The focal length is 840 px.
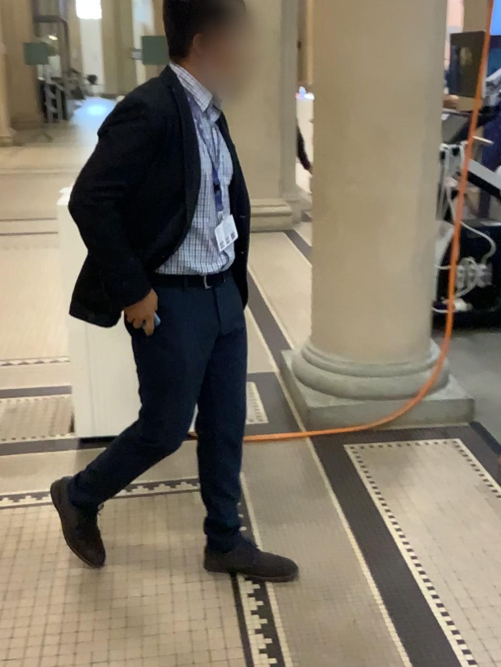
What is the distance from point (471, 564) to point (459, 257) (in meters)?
2.38

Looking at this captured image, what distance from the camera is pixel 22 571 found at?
2631 millimetres

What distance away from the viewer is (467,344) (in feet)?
14.7

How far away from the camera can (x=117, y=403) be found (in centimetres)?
323

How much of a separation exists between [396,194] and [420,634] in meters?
1.74

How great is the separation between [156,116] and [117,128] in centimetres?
11

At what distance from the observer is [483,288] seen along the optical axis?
4.72 metres

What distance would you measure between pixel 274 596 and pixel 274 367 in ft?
5.26

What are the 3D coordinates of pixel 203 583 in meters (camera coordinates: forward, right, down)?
(2.56, -0.14, 0.75)

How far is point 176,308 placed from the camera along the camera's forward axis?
2.28m

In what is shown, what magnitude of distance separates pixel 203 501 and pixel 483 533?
0.93m

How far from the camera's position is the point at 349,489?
3.09 m

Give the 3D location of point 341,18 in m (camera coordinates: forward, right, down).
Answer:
(3.19, 0.35, -1.22)

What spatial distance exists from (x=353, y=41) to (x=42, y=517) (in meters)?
2.09

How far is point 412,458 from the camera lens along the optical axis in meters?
3.32

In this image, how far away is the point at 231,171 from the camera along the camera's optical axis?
7.88ft

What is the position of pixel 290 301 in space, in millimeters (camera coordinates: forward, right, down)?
(4920, 233, -191)

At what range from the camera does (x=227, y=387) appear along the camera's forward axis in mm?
2466
